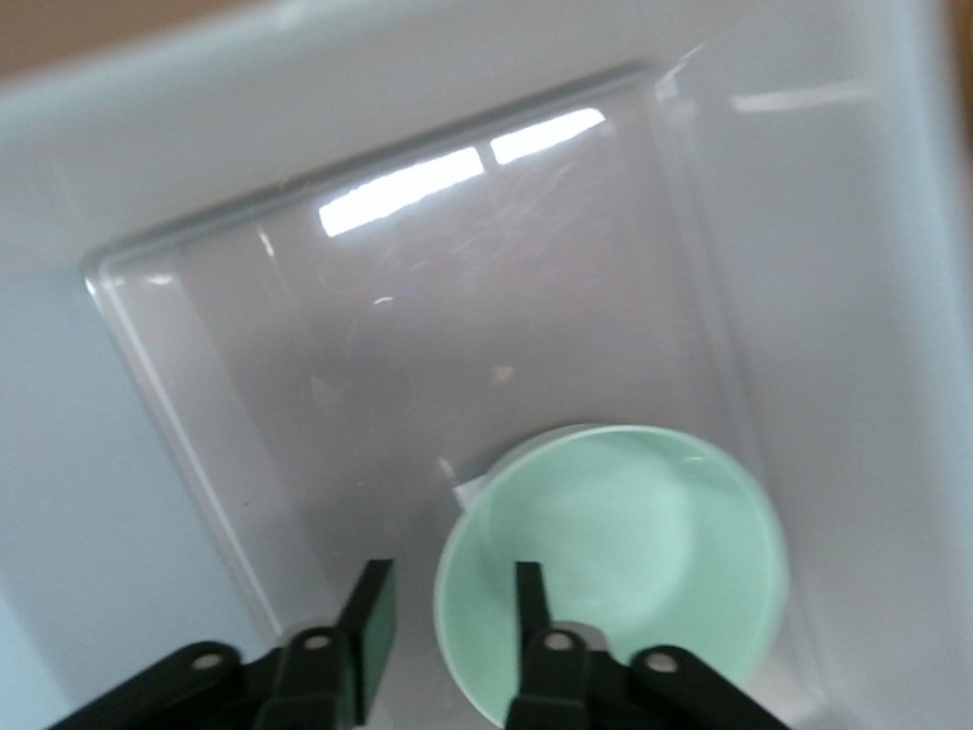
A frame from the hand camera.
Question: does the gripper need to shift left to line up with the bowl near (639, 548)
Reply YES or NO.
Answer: NO

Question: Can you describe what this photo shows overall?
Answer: The view looks down into a translucent plastic bin with a mint green, round bowl-like container near the bottom of the picture. Two black gripper fingers reach in from the lower edge, one of them overlapping the container. Bright light reflects off the floor of the bin, and the image is slightly blurry.

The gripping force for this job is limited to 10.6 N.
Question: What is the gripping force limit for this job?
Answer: The gripping force limit is 10.6 N.

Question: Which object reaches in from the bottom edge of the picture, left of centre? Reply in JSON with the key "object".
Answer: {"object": "black gripper finger"}

